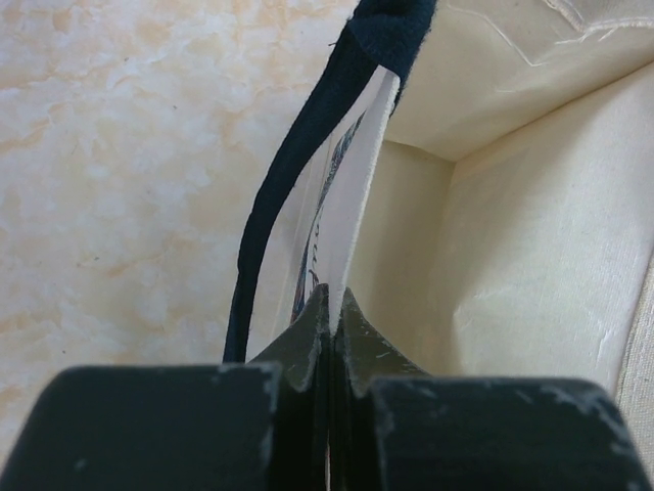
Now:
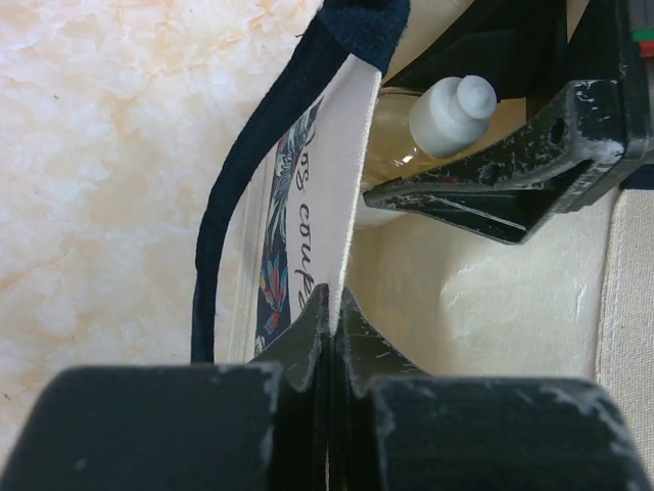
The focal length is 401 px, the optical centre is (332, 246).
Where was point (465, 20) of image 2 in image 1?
moved
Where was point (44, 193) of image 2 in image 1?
[154, 194]
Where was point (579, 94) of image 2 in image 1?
moved
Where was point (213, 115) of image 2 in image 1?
hidden
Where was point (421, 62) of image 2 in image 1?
moved
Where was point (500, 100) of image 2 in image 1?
moved
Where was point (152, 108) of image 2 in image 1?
[256, 123]
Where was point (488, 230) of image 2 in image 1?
moved
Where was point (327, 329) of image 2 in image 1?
on the gripper
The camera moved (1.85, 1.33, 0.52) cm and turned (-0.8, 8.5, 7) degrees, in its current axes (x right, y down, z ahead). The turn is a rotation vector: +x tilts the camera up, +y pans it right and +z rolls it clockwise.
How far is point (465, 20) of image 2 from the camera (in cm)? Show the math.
Match in image 1: it moved, so can't triangulate
Depth ≈ 16.6 cm
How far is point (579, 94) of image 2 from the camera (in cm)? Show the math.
Match in image 1: it moved, so can't triangulate
Depth ≈ 10.2 cm
